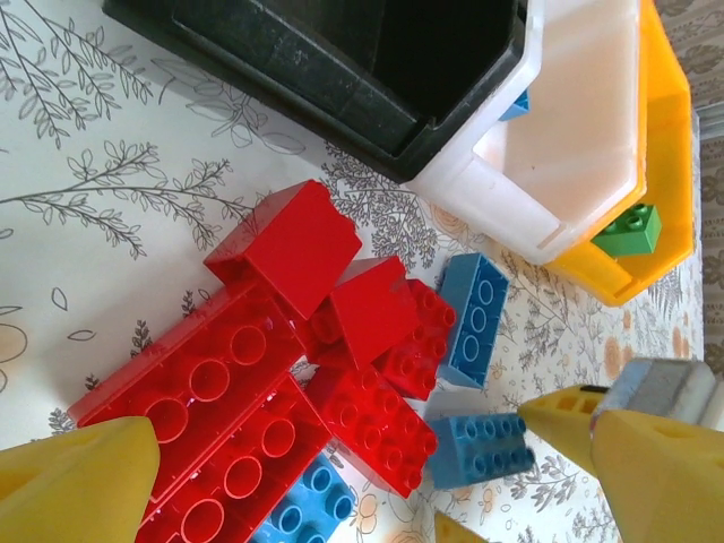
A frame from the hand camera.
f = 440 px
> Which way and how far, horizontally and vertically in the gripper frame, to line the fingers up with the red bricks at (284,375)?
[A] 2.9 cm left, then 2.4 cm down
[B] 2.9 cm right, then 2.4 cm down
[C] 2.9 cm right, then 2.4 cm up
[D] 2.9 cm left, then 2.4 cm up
A
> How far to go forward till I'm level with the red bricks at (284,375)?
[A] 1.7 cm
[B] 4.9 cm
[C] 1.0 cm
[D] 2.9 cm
B
